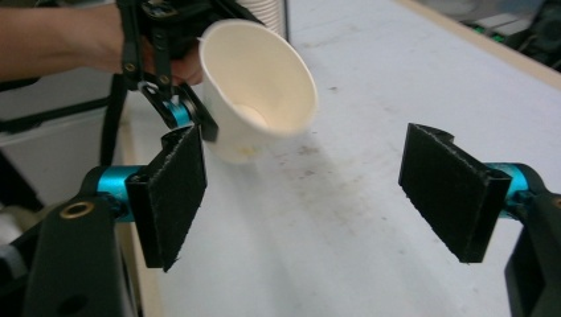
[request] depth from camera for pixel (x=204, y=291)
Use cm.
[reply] Around 22.5 centimeters
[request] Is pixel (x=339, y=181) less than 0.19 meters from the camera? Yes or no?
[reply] No
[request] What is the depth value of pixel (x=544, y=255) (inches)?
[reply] Around 2.3 inches
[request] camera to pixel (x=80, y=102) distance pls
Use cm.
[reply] Around 150.2 centimeters
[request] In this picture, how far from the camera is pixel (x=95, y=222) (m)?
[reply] Around 0.062 meters
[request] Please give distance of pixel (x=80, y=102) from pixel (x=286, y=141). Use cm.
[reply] Around 160.8 centimeters
